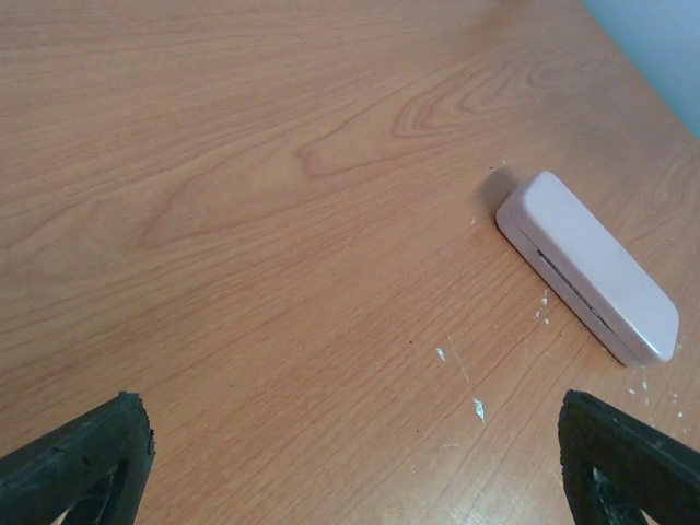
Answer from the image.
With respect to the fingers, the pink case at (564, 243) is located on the right.
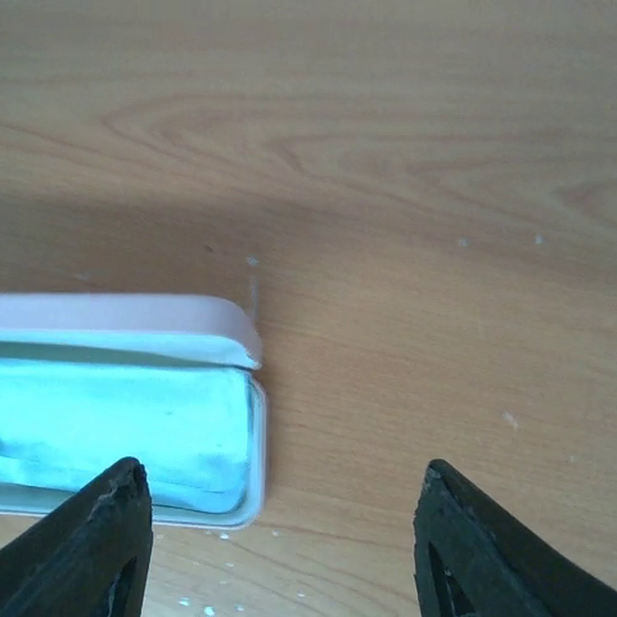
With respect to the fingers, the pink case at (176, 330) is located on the left.
